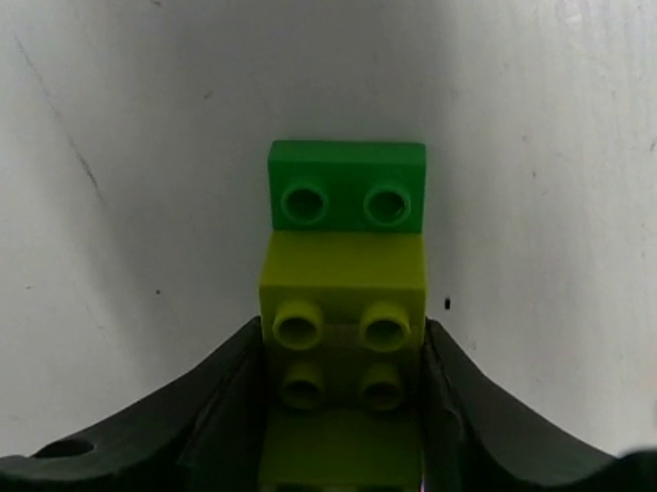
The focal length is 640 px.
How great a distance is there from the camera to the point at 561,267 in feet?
0.480

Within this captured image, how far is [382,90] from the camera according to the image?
12.7 centimetres

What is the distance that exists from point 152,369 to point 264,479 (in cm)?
6.4

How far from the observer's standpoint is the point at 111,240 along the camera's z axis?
153 mm

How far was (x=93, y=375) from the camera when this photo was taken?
0.178 metres

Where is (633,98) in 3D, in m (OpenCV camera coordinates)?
(0.061, -0.029, 0.123)

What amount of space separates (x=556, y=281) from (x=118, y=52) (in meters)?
0.108

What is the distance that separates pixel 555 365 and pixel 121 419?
0.380 feet

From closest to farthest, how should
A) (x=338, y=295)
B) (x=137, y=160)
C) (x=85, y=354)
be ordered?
(x=338, y=295) < (x=137, y=160) < (x=85, y=354)

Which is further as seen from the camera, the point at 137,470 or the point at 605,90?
the point at 605,90

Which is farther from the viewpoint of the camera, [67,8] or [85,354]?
[85,354]

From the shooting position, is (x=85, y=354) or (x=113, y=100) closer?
(x=113, y=100)

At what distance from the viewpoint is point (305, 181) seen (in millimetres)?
122

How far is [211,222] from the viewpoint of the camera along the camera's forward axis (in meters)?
0.148

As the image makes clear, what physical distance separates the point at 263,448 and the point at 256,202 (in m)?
0.053

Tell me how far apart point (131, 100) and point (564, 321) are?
11.2 cm

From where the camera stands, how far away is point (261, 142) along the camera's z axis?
0.136m

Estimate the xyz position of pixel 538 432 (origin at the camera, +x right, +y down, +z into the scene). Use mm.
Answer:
(27, 24, 79)

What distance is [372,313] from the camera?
4.58 inches

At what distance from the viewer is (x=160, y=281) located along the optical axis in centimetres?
15.9

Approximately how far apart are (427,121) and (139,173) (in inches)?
2.50

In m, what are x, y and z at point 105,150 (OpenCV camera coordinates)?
(-0.048, -0.020, 0.140)

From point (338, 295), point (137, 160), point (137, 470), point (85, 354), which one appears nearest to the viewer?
point (137, 470)
